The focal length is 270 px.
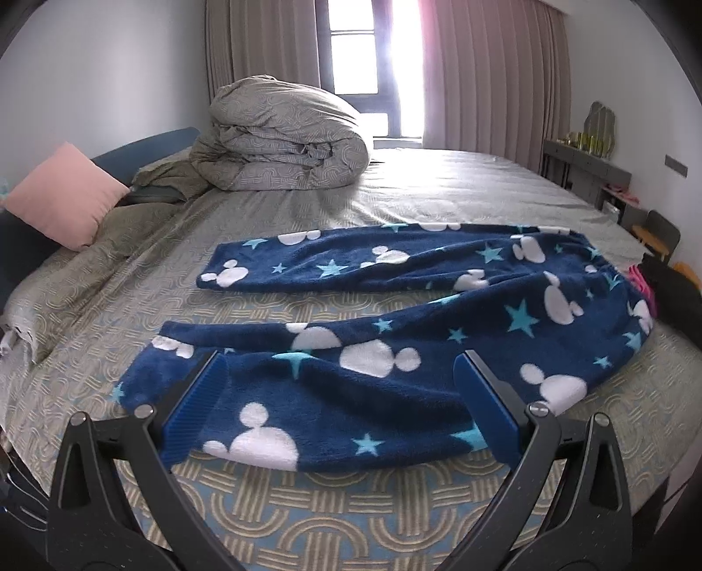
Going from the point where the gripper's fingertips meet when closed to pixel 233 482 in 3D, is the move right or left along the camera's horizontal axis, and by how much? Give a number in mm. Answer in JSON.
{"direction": "left", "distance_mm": 93}

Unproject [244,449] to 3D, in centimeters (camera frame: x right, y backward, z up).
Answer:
(-8.4, -19.3, -15.0)

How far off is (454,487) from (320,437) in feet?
0.414

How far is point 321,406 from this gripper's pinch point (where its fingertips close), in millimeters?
133

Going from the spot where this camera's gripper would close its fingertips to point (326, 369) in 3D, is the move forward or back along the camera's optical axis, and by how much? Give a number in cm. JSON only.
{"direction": "forward", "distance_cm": 12.4}

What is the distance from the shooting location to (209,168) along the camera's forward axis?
91.6 cm

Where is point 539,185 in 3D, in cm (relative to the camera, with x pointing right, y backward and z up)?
(87.0, -88.8, 41.0)

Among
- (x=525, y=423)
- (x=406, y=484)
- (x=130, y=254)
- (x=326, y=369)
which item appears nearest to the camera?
(x=525, y=423)

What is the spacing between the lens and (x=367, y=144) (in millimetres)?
786

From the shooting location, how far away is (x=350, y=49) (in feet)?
5.753

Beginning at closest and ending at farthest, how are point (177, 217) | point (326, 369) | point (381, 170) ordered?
1. point (326, 369)
2. point (177, 217)
3. point (381, 170)

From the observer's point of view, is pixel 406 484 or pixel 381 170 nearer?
pixel 406 484

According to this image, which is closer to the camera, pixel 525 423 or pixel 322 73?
pixel 525 423

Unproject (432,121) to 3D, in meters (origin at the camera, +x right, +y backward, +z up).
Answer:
(0.790, -1.926, 1.349)

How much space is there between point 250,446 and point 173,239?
63.6 centimetres

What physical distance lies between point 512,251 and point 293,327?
15.28 inches

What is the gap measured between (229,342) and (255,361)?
2.38 inches

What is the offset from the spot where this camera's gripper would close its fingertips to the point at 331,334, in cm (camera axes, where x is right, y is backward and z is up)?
(-0.9, -17.3, -2.7)

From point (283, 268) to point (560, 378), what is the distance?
440mm

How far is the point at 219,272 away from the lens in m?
0.464

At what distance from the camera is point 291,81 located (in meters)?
1.783

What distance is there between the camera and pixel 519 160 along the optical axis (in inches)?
79.43

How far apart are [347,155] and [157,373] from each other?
0.747 metres

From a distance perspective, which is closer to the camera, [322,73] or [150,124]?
[150,124]

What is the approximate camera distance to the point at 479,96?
1.733 m

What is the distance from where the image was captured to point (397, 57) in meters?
1.762

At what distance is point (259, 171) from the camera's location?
0.872m
